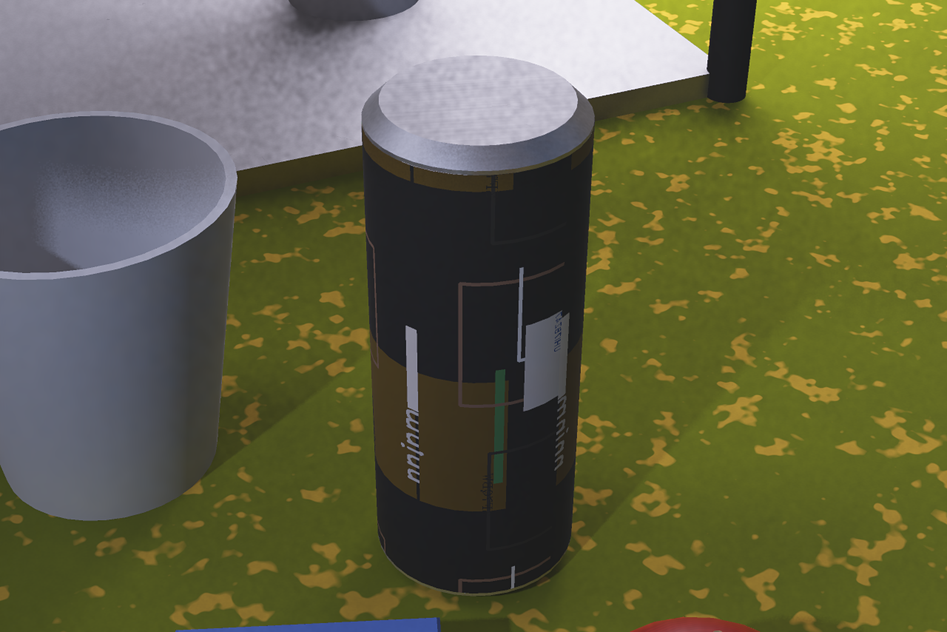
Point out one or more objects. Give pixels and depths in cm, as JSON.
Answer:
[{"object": "can", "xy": [476, 316], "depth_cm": 34.7}]

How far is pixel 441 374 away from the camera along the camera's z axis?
0.36m

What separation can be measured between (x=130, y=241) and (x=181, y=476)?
0.07 meters

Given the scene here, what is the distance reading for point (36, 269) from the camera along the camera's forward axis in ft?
1.47

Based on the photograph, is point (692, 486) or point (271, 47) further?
point (271, 47)

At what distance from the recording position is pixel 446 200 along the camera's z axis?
0.33 metres

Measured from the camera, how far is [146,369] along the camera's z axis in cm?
39.5

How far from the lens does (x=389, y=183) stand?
0.34 metres

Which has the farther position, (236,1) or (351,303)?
(236,1)

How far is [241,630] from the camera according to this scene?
35.6cm

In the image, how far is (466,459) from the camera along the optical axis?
14.61 inches

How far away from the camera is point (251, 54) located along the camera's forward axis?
65.0 centimetres

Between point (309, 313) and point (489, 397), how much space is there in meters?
0.16

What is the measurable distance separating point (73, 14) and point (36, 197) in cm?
26.9

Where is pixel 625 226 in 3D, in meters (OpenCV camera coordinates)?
(0.055, -0.032, 0.557)

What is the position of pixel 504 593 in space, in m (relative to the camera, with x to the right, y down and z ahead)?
(0.008, 0.073, 0.404)

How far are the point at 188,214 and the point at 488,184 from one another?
13.9 centimetres
